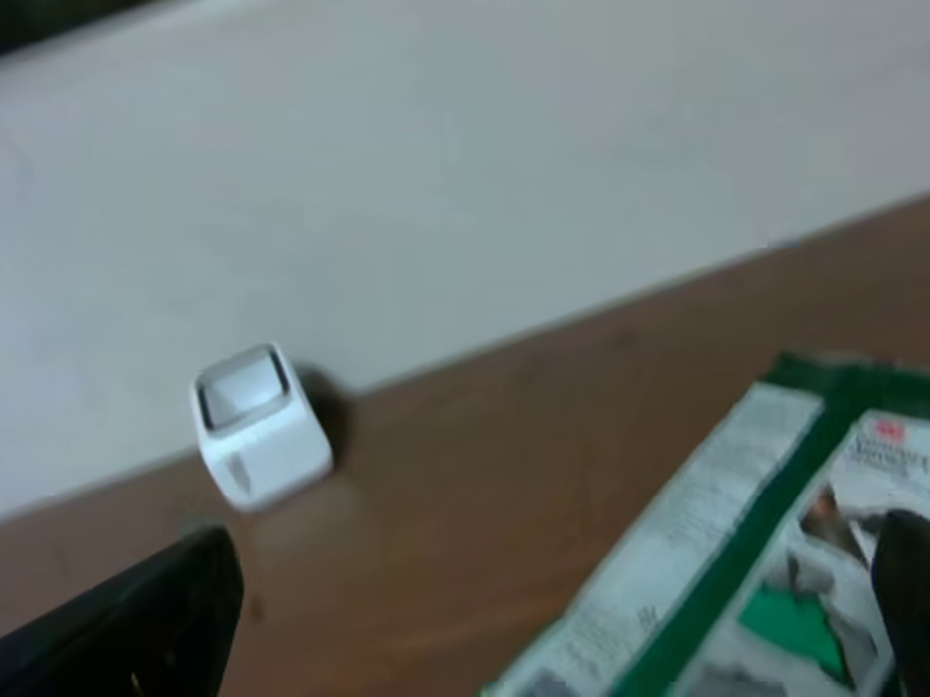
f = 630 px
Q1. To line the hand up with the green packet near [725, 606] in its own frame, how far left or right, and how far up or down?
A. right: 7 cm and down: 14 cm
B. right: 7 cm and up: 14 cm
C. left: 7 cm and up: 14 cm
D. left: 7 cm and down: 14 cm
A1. A

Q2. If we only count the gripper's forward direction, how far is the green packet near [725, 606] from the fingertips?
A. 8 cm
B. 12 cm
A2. B

